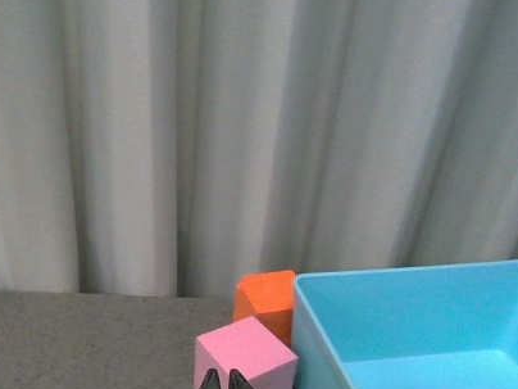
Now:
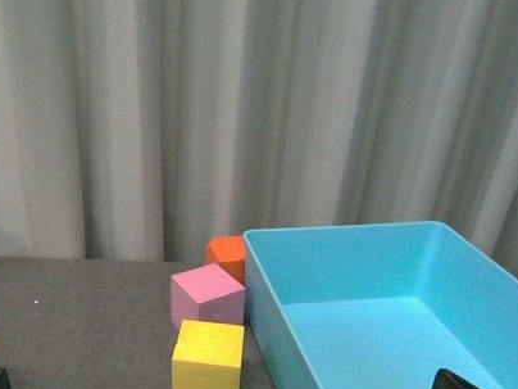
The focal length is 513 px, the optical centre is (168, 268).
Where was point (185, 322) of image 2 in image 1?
out of view
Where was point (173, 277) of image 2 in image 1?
[199, 338]
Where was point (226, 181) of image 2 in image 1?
[259, 199]
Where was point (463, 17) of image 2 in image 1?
out of view
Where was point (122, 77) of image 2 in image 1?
[128, 65]
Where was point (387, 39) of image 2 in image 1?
[480, 15]
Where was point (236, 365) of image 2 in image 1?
out of view
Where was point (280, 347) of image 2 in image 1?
out of view
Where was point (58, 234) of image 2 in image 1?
[44, 263]
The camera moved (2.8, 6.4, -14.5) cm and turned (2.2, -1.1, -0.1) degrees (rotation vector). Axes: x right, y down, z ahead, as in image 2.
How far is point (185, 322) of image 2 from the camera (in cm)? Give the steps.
Match in image 1: out of view, so can't triangulate
Depth by eye ≈ 48.0 cm
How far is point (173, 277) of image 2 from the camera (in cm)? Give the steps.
Match in image 1: (199, 338)
Lens distortion: small
Without the rotation = (199, 338) rotated by (-2.2, 1.1, 0.1) degrees = (209, 358)
Shift in y = 358 - 277 = 81 px
Pixels from centre = 358 - 268 = 90 px
Depth = (focal length × move down - pixels from centre × move ahead) / shift = (513 × 6.4 - 90 × (-14.5)) / 81 = (3283.2 - (-1305)) / 81 = 4588.2 / 81 = 56.6 cm
